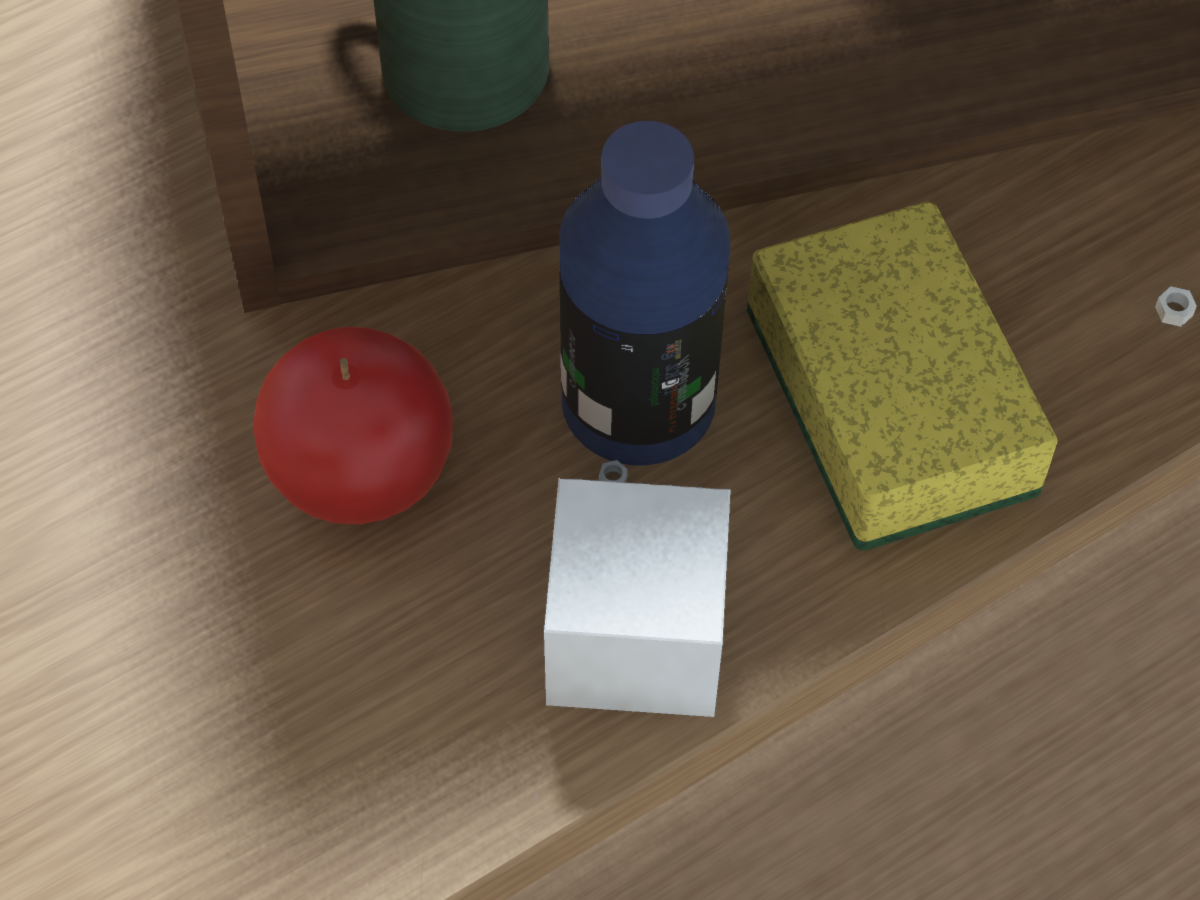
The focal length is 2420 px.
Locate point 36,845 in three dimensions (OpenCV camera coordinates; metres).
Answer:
(-0.191, 0.134, 0.821)

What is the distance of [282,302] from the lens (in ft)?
3.06

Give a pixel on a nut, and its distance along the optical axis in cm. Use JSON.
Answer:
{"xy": [1180, 299], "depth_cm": 93.4}

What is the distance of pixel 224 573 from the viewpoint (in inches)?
34.42

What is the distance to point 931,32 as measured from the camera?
0.99m

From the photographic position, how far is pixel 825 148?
3.137 feet

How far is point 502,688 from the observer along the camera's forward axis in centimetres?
85.2

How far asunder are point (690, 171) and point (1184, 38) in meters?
0.30

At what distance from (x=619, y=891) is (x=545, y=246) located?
70.9cm

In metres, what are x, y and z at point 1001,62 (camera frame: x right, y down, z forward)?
(0.163, -0.157, 0.979)

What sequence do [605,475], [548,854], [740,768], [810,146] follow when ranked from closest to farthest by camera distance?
1. [548,854]
2. [605,475]
3. [810,146]
4. [740,768]

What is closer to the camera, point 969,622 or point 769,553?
point 769,553

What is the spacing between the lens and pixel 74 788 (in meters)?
0.83

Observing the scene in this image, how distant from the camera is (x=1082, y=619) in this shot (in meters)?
1.66

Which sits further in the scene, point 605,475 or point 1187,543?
point 1187,543

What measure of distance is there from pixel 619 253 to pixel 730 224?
16.2cm

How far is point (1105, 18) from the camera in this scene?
991 millimetres

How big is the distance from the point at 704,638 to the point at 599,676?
0.05 meters
